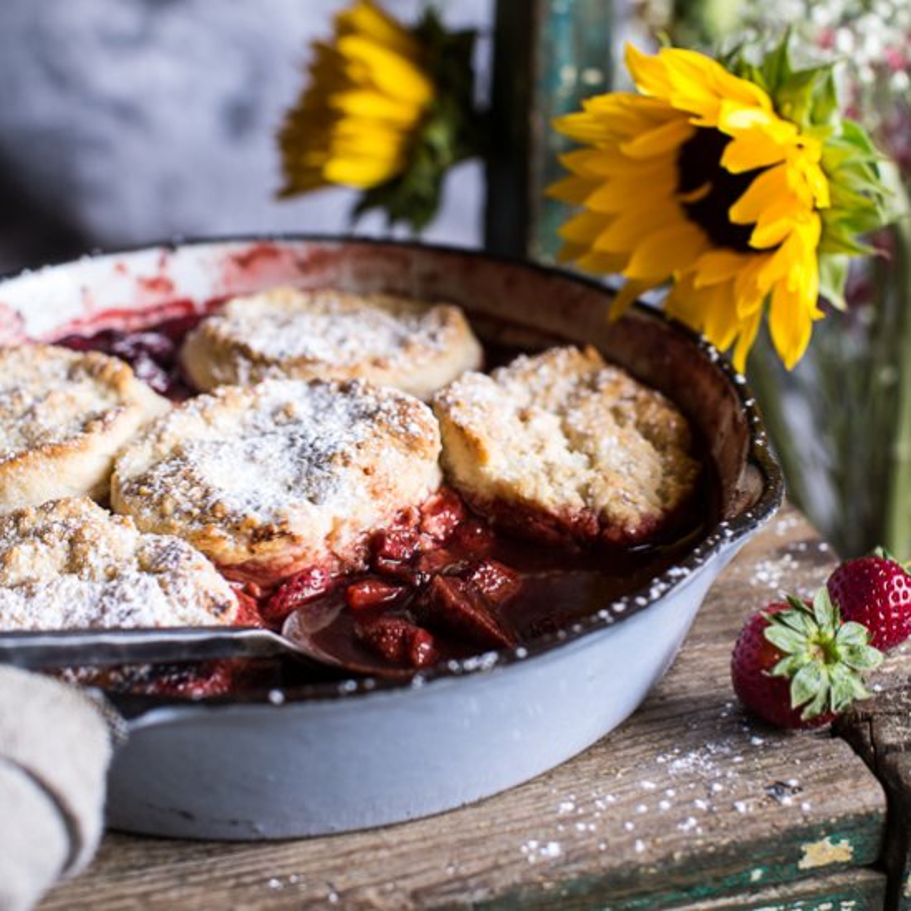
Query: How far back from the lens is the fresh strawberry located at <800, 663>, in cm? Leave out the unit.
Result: 42.0
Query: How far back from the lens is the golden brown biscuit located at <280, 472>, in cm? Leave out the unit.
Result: 45.3
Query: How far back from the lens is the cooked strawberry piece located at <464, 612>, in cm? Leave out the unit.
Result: 42.1
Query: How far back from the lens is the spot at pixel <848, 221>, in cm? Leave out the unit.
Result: 48.8
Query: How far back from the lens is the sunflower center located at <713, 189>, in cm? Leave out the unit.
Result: 50.4
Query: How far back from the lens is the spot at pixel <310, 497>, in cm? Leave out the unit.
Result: 44.3
